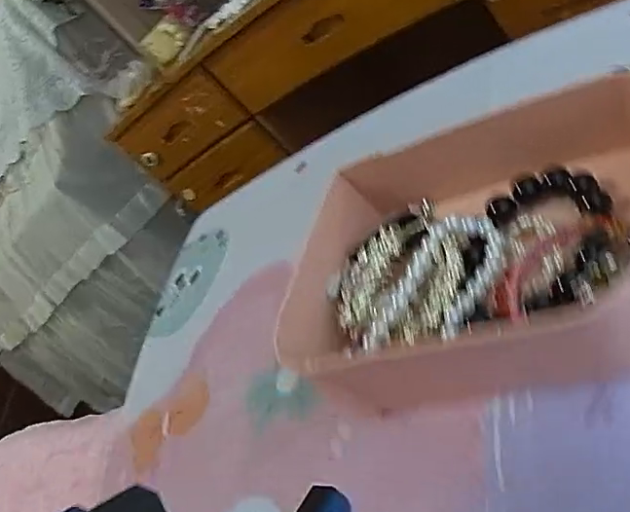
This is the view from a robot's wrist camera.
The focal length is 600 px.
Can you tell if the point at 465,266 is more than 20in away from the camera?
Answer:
no
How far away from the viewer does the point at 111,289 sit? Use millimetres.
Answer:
2124mm
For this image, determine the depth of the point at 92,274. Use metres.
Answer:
2.115m
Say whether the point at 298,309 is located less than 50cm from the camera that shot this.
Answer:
yes
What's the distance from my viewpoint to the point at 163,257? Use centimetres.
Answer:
201.5cm
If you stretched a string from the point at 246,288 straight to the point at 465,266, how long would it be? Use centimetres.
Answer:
27.9cm
